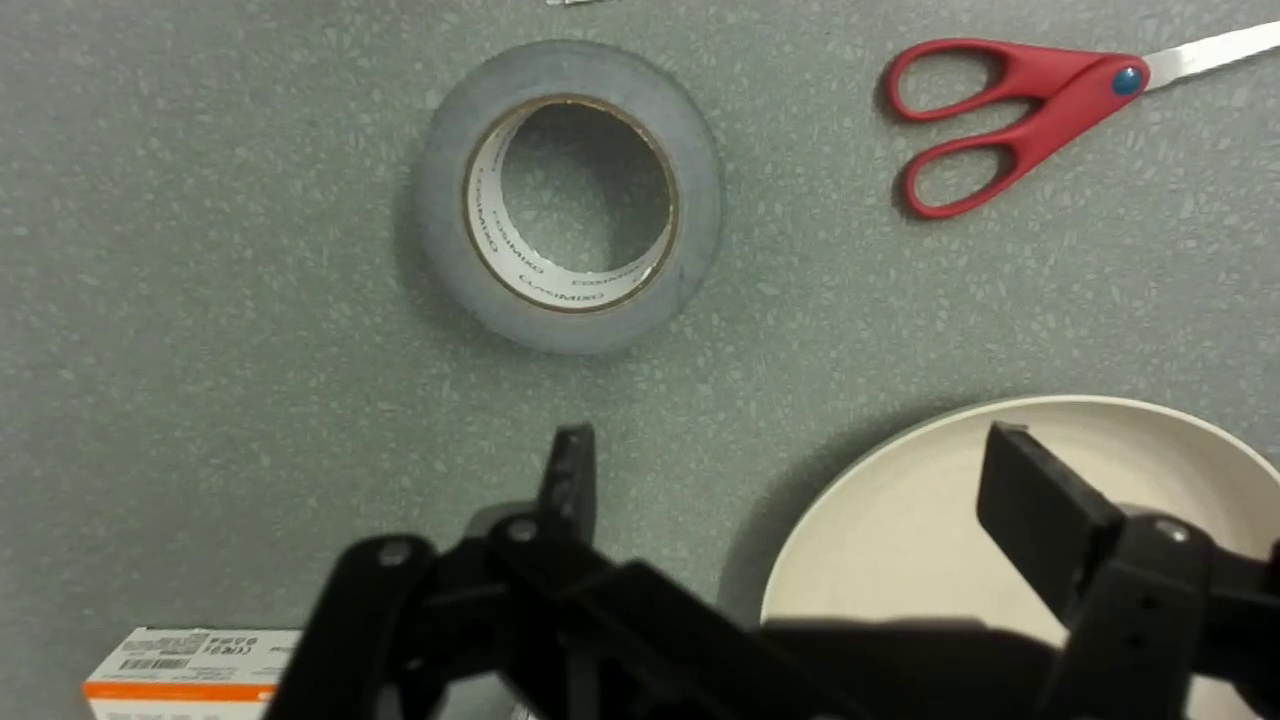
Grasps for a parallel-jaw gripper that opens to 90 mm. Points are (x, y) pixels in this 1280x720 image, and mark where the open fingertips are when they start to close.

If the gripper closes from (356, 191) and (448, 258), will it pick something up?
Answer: No

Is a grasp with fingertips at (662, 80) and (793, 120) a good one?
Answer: No

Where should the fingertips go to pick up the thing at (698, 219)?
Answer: [[441, 74], [531, 155]]

